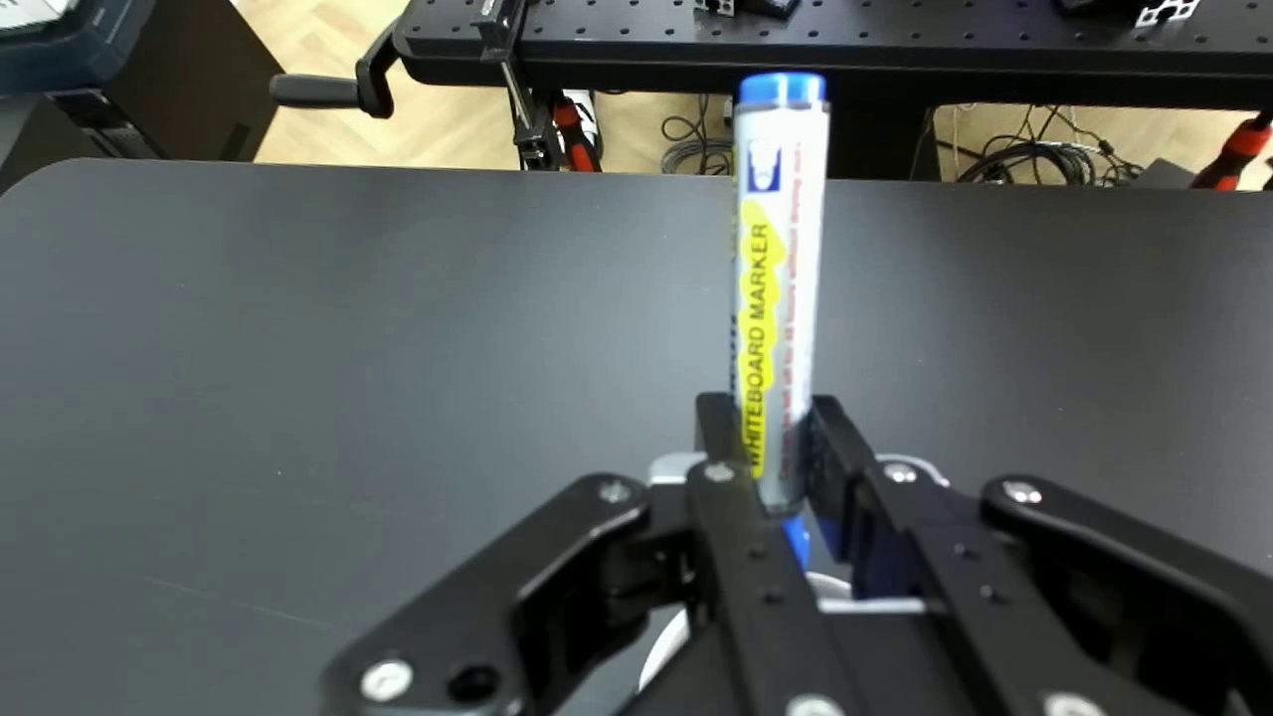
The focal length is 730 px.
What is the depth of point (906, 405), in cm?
36.9
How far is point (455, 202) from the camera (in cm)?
48.7
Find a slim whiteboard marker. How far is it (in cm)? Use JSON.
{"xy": [779, 297], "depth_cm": 14.8}
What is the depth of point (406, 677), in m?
0.082
